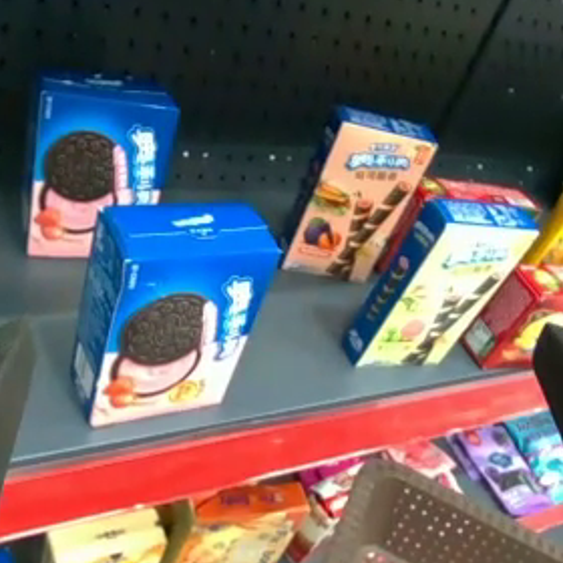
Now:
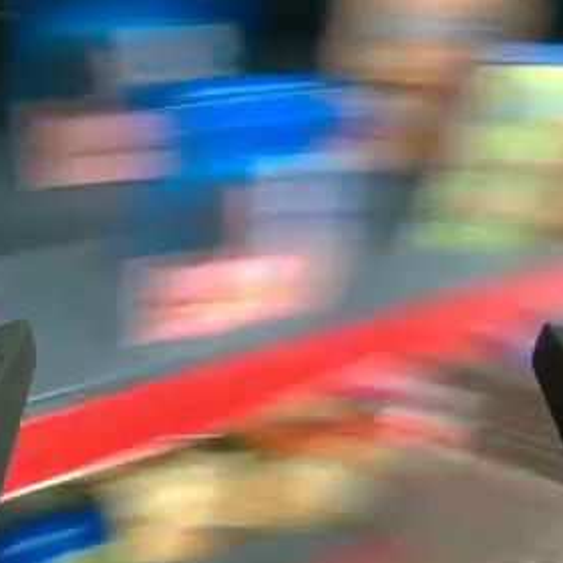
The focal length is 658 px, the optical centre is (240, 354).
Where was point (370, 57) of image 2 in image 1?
[310, 177]
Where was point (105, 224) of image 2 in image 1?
[47, 298]
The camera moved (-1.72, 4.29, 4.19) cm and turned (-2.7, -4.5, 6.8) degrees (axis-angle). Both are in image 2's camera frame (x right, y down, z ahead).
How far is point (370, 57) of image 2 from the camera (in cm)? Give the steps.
Match in image 1: (310, 177)
Lens distortion: small
With the camera's turn undone = (310, 177) rotated by (2.7, 4.5, -6.8) degrees = (340, 131)
Shift in y = 131 − 57 = 74 px
Pixels from centre = 131 − 354 = -223 px
Depth = (focal length × move down − pixels from centre × move ahead) ÷ shift = (658 × 4.29 − (-223) × 4.19) ÷ 74 = (2822.82 − (-934.37)) ÷ 74 = 3757.19 ÷ 74 = 50.8 cm
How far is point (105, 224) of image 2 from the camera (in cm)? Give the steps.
Match in image 1: (47, 298)
Lens distortion: small
With the camera's turn undone = (47, 298) rotated by (2.7, 4.5, -6.8) degrees = (94, 288)
Shift in y = 288 − 224 = 64 px
Pixels from centre = 288 − 354 = -66 px
Depth = (focal length × move down − pixels from centre × move ahead) ÷ shift = (658 × 4.29 − (-66) × 4.19) ÷ 64 = (2822.82 − (-276.54)) ÷ 64 = 3099.36 ÷ 64 = 48.4 cm
